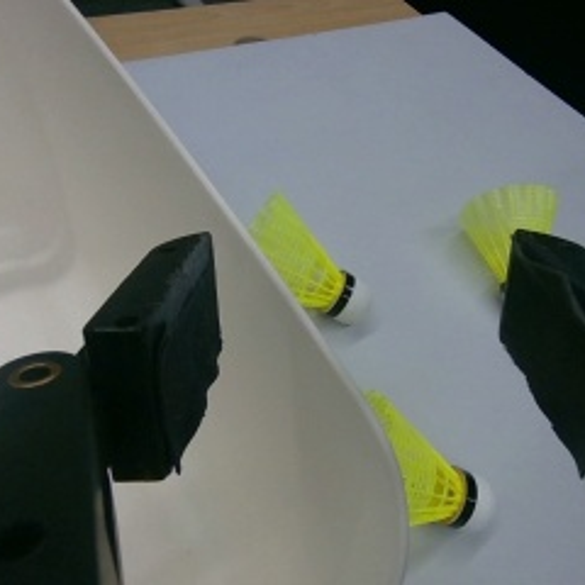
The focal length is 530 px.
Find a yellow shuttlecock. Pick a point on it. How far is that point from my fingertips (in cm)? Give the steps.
Where the fingertips would meet: at (350, 269), depth: about 10.8 cm
Yellow shuttlecock: at (510, 208), depth: about 33.3 cm
Ahead = object depth - fingertip depth = 33.3 - 10.8 = 22.5 cm
Right of the fingertips: about 11.1 cm
Down from the fingertips: about -4.9 cm
Total distance = sqrt(ahead^2 + right^2 + down^2) = sqrt(22.5^2 + 11.1^2 + (-4.9)^2) = 25.6 cm
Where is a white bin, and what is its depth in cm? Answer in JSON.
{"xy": [6, 176], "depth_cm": 25.5}
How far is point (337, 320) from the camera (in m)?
0.297
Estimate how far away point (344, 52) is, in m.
0.500
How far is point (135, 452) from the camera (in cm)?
7.9
